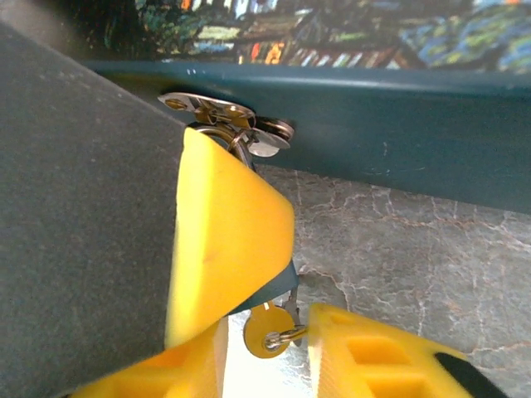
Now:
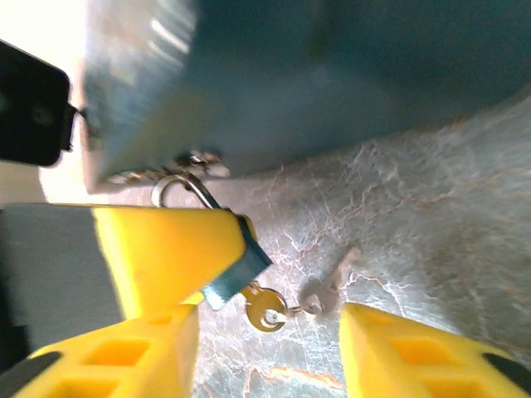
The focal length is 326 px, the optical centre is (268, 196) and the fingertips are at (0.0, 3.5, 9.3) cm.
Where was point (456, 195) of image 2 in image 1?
[434, 226]
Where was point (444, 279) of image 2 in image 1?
[400, 288]
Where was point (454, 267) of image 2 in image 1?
[412, 280]
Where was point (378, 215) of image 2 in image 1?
[356, 221]
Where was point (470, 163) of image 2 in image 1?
[453, 207]
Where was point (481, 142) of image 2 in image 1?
[467, 196]
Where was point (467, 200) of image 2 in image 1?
[442, 233]
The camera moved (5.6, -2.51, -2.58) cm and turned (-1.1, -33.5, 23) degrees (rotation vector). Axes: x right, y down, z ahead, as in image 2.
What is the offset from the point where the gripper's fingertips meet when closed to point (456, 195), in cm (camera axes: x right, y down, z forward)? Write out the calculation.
In image 1: (434, 226)
Lens distortion: small
Without the rotation = (434, 226) rotated by (1.1, 33.5, -23) degrees = (831, 60)
Shift in x = 831 - 456 = 375 px
Pixels from centre = 831 - 268 = 563 px
Depth = (focal length * move right - pixels from centre * move ahead) / shift = (326 * 5.6 - 563 * (-2.58)) / 375 = (1825.6 - (-1452.54)) / 375 = 3278.14 / 375 = 8.7 cm
Right of the camera = (x - centre x) * depth / focal length = (456 - 268) * 8.7 / 326 = 5.0 cm
Down from the camera = (y - centre y) * depth / focal length = (195 - 196) * 8.7 / 326 = 0.0 cm
Offset = (right, down, depth) - fingertips = (5.0, 0.0, 8.7) - (0.0, 3.5, 9.3) = (5.0, -3.5, -0.6) cm
Between the fingers? no
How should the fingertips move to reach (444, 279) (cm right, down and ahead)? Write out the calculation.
In image 1: (400, 288)
Lens distortion: small
Without the rotation = (400, 288) rotated by (1.1, 33.5, -23) degrees = (790, 187)
Shift in x = 790 - 444 = 346 px
Pixels from centre = 790 - 268 = 522 px
Depth = (focal length * move right - pixels from centre * move ahead) / shift = (326 * 5.6 - 522 * (-2.58)) / 346 = (1825.6 - (-1346.76)) / 346 = 3172.36 / 346 = 9.2 cm
Right of the camera = (x - centre x) * depth / focal length = (444 - 268) * 9.2 / 326 = 5.0 cm
Down from the camera = (y - centre y) * depth / focal length = (279 - 196) * 9.2 / 326 = 2.3 cm
Offset = (right, down, depth) - fingertips = (5.0, 2.3, 9.2) - (0.0, 3.5, 9.3) = (5.0, -1.2, -0.1) cm
Between the fingers? maybe
